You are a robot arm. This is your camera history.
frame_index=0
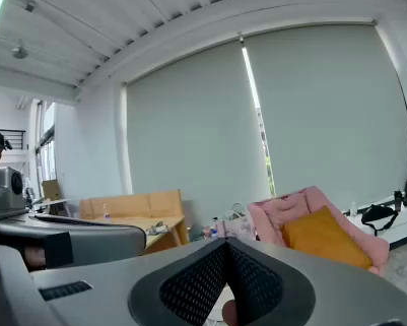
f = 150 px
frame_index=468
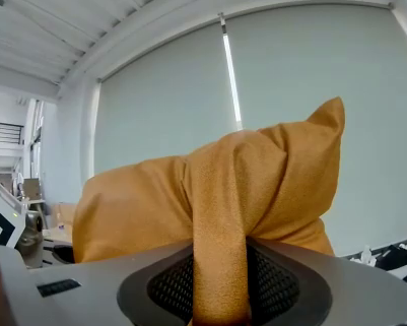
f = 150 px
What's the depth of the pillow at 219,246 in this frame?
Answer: 8.5 cm
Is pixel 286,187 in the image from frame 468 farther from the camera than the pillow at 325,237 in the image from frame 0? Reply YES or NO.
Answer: NO
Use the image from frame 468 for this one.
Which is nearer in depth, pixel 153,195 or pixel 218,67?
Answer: pixel 153,195
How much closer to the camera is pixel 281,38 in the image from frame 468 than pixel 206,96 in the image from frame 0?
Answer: 71.8 cm
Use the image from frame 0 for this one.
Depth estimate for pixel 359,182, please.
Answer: 103.6 cm
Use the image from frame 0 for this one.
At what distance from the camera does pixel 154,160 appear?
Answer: 186.2 cm
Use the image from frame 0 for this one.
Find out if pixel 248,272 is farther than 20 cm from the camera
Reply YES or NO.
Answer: NO
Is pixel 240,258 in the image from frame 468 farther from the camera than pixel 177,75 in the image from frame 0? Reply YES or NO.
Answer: NO
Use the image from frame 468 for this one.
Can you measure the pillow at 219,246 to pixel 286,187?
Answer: 5.7 cm
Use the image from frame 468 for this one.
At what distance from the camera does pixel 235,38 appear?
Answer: 102.3 cm
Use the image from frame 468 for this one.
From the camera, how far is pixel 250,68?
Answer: 97.1 cm
